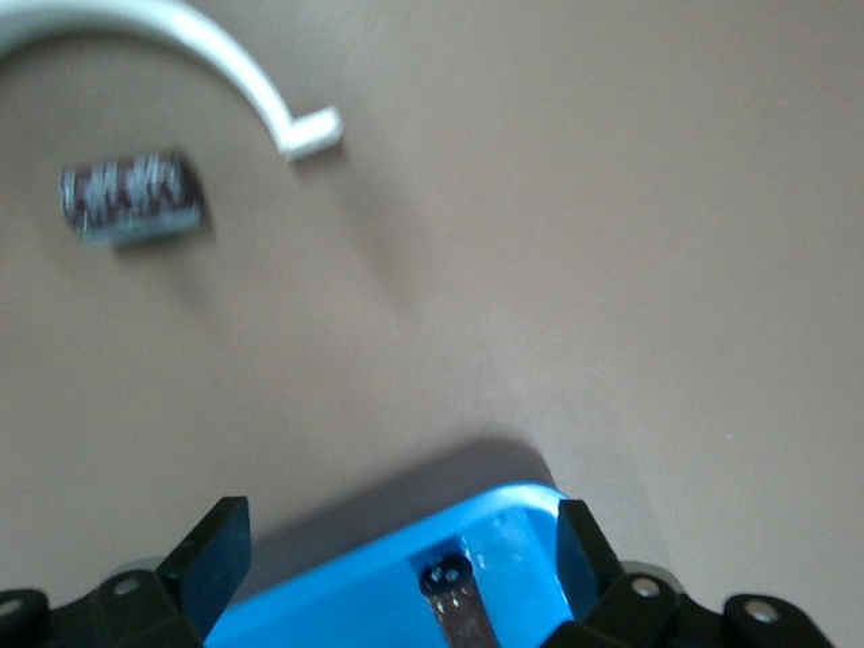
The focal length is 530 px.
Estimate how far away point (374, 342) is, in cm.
25.9
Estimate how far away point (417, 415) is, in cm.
27.0
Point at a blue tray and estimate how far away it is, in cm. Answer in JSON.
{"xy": [361, 600], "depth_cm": 28.7}
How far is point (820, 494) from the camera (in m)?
0.314
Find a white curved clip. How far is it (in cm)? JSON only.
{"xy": [172, 20], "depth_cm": 19.7}
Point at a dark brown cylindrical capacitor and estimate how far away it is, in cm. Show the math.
Pixel: (448, 586)
Edges: (435, 614), (481, 598)
Size in pixels = sqrt((481 - 435)**2 + (614 - 598)**2) = 49 px
Actual size ~ 2.5 cm
Distance = focal length * actual size / size in pixels = 530 * 2.5 / 49 = 27.0 cm
